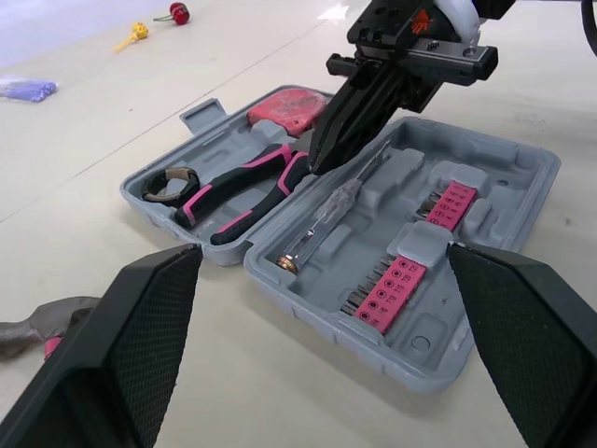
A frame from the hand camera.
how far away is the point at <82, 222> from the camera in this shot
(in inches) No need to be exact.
11
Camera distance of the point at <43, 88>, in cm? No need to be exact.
49
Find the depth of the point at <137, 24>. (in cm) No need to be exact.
60
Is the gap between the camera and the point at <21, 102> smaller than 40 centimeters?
No
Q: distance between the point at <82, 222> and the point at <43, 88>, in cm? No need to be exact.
32
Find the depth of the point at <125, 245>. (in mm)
260
